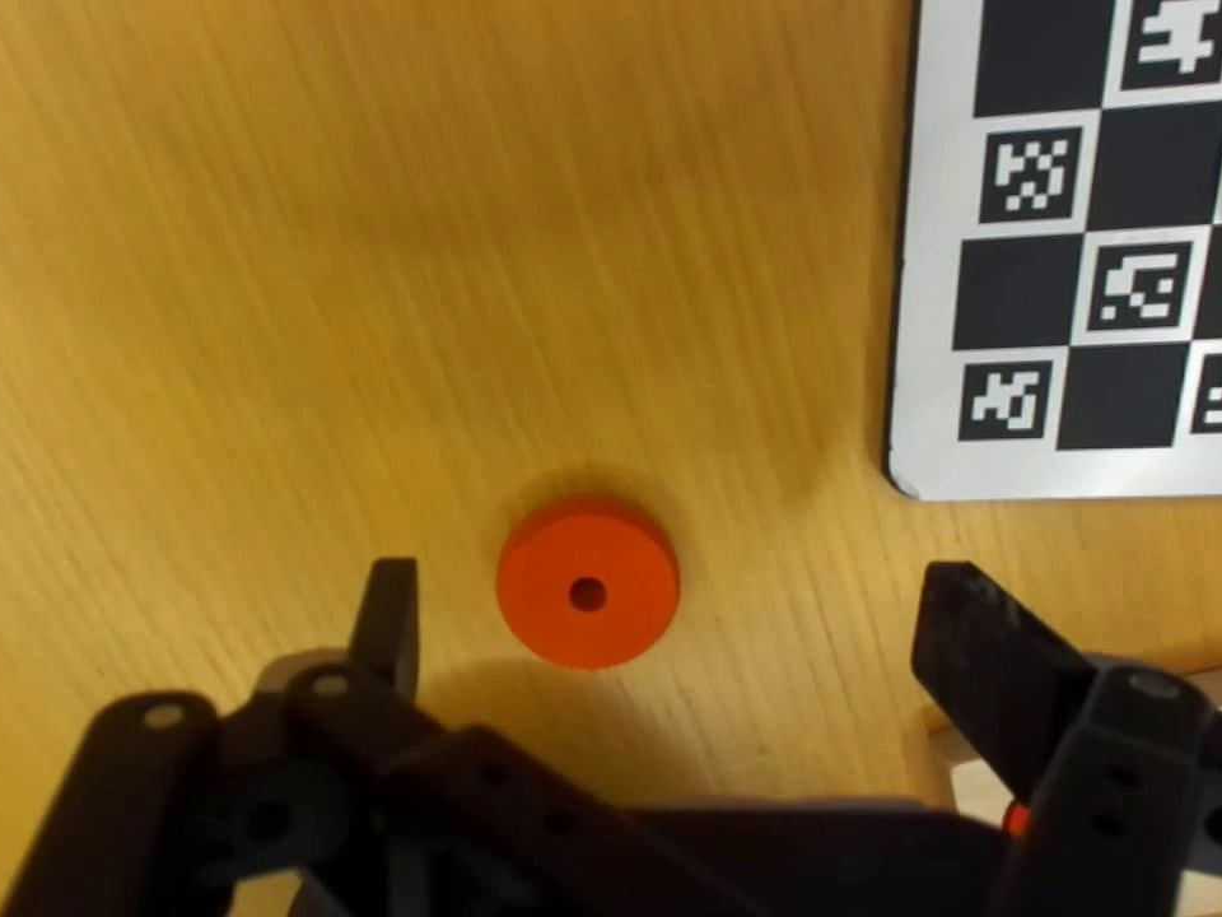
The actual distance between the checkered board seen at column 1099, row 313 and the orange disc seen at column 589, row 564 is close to 102 mm.
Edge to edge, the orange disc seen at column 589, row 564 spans 36 mm.
